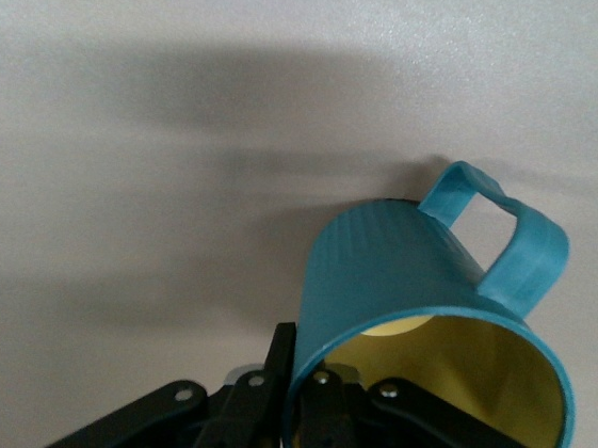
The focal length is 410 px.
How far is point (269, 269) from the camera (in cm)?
20.7
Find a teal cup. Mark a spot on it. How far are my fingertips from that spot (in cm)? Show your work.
Where the fingertips would meet: pixel (300, 343), depth: about 16.4 cm
Teal cup: pixel (400, 303), depth: about 10.1 cm
Forward = object depth - fingertip depth = 10.1 - 16.4 = -6.3 cm
Right of the fingertips: about 2.9 cm
Down from the fingertips: about -3.3 cm
Straight-line distance = sqrt(forward^2 + right^2 + down^2) = sqrt((-6.3)^2 + 2.9^2 + (-3.3)^2) = 7.7 cm
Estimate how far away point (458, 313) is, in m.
0.098
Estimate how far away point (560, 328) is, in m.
0.212
